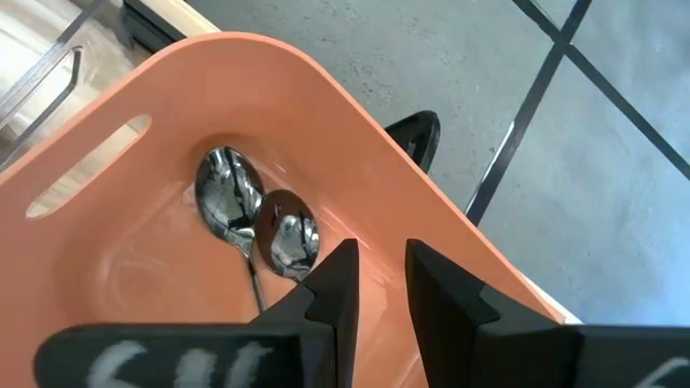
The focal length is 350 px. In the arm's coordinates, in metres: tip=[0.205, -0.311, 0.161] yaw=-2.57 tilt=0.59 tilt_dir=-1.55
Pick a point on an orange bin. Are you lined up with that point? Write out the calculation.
Orange bin: at (322, 140)
Spot straight below the gripper: (299, 248)
Error right in the image ~ 0.002 m
Error up in the image ~ 0.061 m
Image right, in the arm's axes = (cos(yaw), sin(yaw)) = (cos(-2.57), sin(-2.57)) = (-0.841, -0.541)
Image up, in the arm's axes = (-sin(yaw), cos(yaw)) = (0.541, -0.841)
Move = error right * image right + error up * image up = 0.002 * (-0.841, -0.541) + 0.061 * (0.541, -0.841) = (0.031, -0.052) m
Target = tip + move = (0.205, -0.311) + (0.031, -0.052) = (0.236, -0.363) m
Distance to move = sqrt(0.031**2 + (-0.052)**2) = 0.061 m
Lined up (within 0.02 m)? 0.061 >= 0.02, so no
